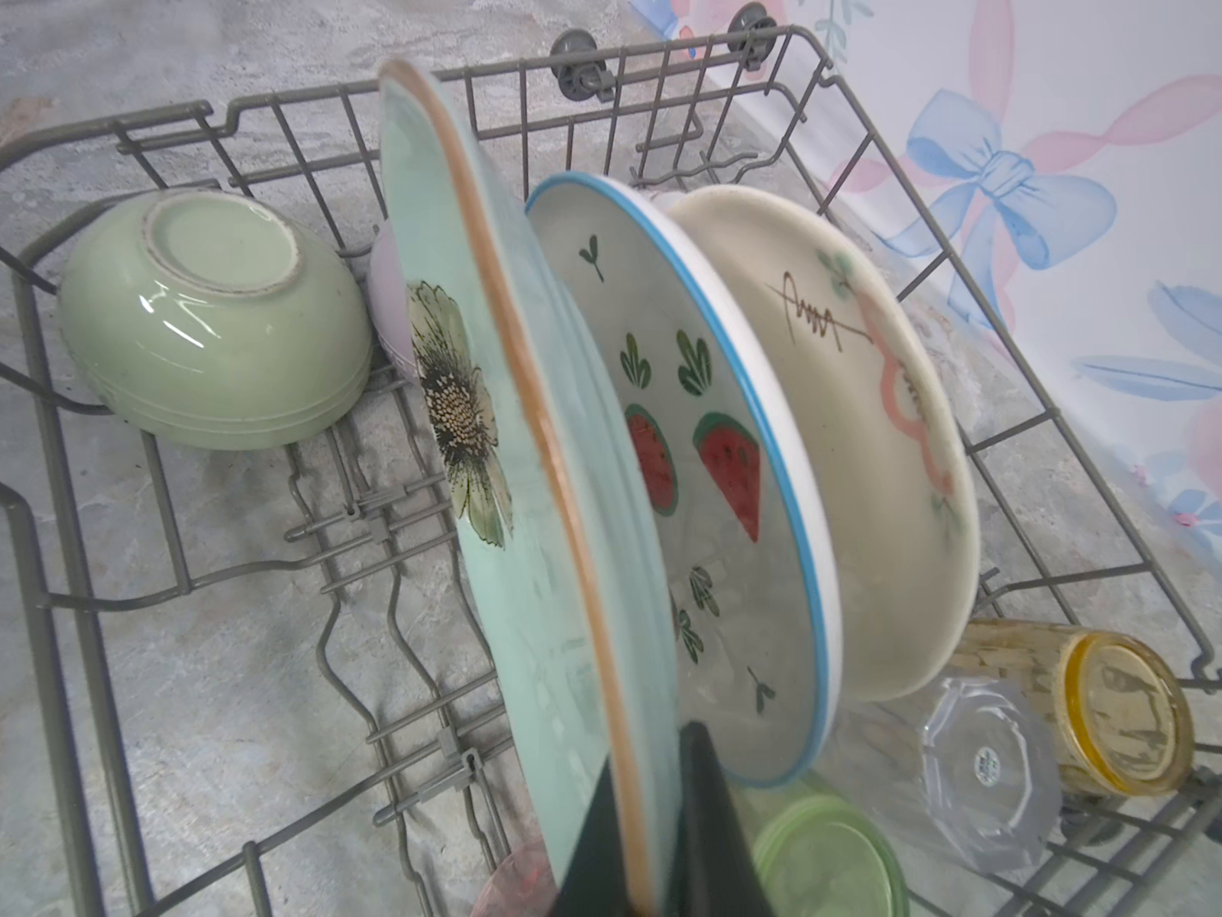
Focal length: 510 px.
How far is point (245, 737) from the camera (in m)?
0.23
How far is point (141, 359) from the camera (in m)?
0.20
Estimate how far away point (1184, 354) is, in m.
0.35
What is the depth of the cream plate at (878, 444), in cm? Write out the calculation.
Real span ≈ 14.5 cm
Opposite edges: (760, 191), (940, 669)
Span in the image = √((940 − 760)² + (669 − 191)²) = 511 px
Depth = focal length × real span / span in the image = 510 × 14.5 / 511 = 14.5 cm
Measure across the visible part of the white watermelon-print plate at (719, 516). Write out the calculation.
Real span ≈ 15.1 cm
Opposite edges: (620, 184), (802, 773)
Span in the image = √((802 − 620)² + (773 − 184)²) = 616 px
